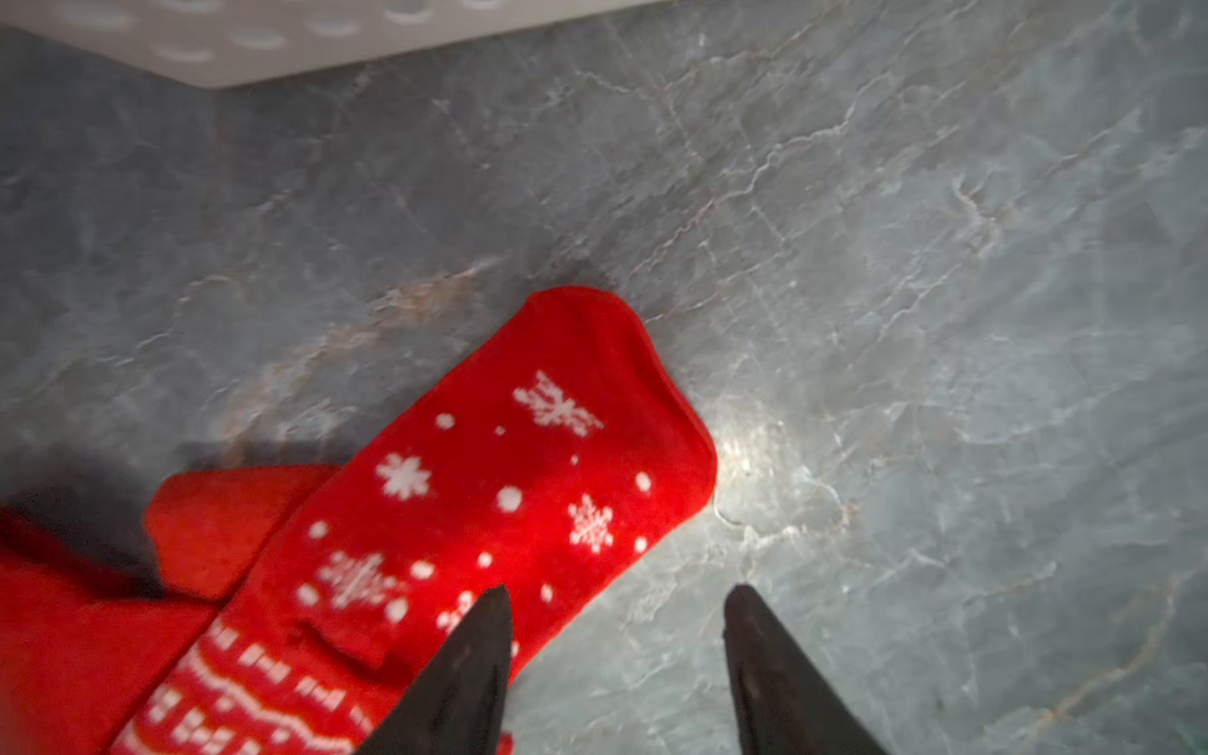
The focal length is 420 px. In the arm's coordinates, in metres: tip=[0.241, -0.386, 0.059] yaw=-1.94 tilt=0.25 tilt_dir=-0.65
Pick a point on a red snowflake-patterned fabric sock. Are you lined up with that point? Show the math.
Red snowflake-patterned fabric sock: at (543, 467)
Going straight down, the gripper lands at: (603, 540)
Offset right in the picture ~ -0.017 m
Offset up in the picture ~ 0.021 m
Picture right, in the arm's axes = (cos(yaw), sin(yaw)) = (cos(-1.94), sin(-1.94)) = (-0.361, -0.933)
Picture up, in the arm's axes = (-sin(yaw), cos(yaw)) = (0.933, -0.361)
Move = offset right * picture right + offset up * picture up = -0.017 * (-0.361, -0.933) + 0.021 * (0.933, -0.361) = (0.026, 0.008) m
New position = tip + move = (0.241, -0.386) + (0.026, 0.008) = (0.267, -0.378) m
Length of the move = sqrt(0.026**2 + 0.008**2) = 0.027 m
Lined up (within 0.02 m)? 0.027 >= 0.02, so no
